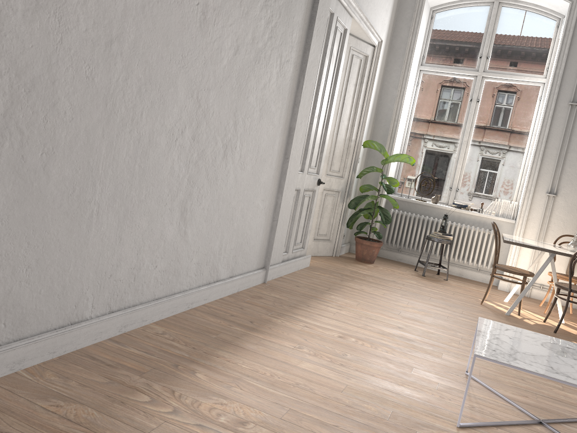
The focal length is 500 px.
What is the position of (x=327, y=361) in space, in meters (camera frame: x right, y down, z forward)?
(0.24, 0.86, 3.07)

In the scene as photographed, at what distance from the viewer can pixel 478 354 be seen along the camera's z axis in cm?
248

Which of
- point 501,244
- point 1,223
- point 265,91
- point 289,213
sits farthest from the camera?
point 501,244

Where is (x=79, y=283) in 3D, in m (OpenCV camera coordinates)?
(-1.06, 0.32, 2.54)

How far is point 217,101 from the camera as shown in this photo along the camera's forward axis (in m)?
3.34

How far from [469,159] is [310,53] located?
12.0ft

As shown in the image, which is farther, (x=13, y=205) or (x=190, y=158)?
(x=190, y=158)

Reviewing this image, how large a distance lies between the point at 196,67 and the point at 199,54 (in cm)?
8

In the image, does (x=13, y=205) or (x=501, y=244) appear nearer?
(x=13, y=205)

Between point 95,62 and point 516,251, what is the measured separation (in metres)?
5.87

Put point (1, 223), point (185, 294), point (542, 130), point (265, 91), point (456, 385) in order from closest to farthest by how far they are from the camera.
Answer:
1. point (1, 223)
2. point (456, 385)
3. point (185, 294)
4. point (265, 91)
5. point (542, 130)

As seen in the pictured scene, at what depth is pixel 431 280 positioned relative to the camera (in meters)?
6.42

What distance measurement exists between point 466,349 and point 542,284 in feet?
10.8

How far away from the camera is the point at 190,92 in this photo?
9.98 feet

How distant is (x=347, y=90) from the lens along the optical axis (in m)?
6.34

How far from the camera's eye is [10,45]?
193cm

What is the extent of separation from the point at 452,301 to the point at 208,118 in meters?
3.48

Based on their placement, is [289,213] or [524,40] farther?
[524,40]

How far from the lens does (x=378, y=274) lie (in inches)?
241

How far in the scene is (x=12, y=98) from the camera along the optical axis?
1980mm

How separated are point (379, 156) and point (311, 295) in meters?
3.32

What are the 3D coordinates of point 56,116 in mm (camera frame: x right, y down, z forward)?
(-1018, -457, 2189)

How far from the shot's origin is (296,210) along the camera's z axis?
5182 mm
